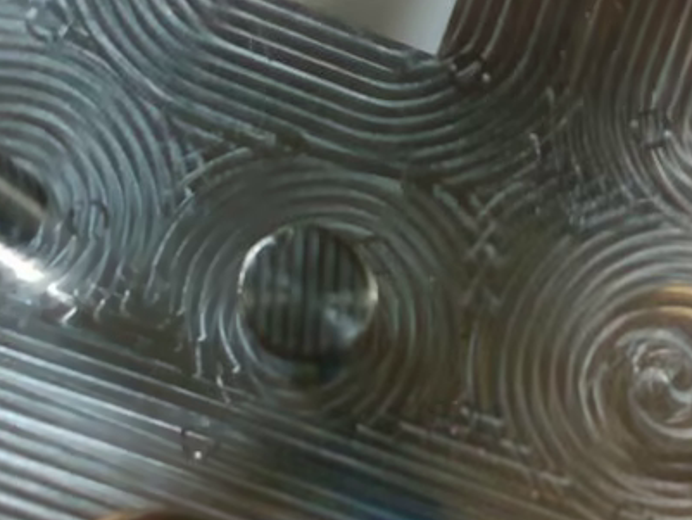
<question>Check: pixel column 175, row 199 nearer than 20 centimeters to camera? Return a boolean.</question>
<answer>True</answer>
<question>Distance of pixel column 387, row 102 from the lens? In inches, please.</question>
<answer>Approximately 6.8 inches.</answer>
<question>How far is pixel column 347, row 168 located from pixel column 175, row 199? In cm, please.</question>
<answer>They're about 2.8 centimeters apart.</answer>
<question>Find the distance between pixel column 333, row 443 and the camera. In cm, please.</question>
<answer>Pixel column 333, row 443 sits about 16.5 centimeters away.</answer>
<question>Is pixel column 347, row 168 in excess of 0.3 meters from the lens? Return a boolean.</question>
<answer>False</answer>
